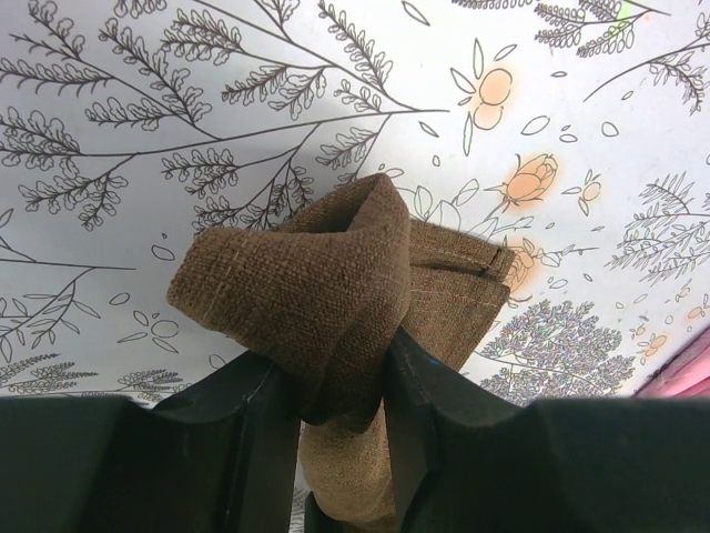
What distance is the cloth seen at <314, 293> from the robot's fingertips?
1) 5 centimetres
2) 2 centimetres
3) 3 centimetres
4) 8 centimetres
1)
